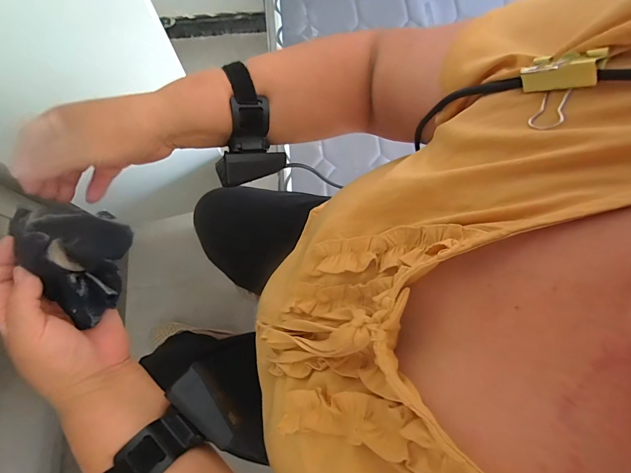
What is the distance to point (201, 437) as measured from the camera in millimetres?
286

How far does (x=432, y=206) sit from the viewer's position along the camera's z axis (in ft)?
0.702

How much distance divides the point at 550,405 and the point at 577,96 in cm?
14.3

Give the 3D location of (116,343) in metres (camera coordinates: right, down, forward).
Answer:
(-0.180, 0.097, 0.310)

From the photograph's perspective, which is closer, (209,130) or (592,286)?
(592,286)

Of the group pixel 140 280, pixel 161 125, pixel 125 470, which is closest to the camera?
pixel 125 470

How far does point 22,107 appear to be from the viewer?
582 millimetres

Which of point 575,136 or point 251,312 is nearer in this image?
point 575,136

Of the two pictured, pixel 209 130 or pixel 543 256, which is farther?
pixel 209 130

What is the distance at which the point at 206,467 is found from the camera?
0.907 feet

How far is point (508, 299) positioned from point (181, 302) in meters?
1.117

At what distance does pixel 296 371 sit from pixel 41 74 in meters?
0.632

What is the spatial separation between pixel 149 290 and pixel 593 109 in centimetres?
117.7

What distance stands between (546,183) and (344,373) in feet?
0.530

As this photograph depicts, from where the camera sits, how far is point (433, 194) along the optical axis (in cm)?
21.2

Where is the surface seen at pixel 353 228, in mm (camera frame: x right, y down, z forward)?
(30, -6, 269)

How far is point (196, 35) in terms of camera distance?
1.422m

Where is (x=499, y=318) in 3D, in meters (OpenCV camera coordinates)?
(0.090, 0.040, 0.168)

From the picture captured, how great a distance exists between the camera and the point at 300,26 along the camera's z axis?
848 millimetres

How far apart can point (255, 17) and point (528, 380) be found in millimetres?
1616

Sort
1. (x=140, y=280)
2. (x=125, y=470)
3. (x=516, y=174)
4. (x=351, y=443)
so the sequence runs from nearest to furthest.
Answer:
(x=516, y=174) < (x=351, y=443) < (x=125, y=470) < (x=140, y=280)

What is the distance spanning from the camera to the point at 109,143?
0.937 ft

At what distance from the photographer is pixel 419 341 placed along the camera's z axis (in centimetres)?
20.3
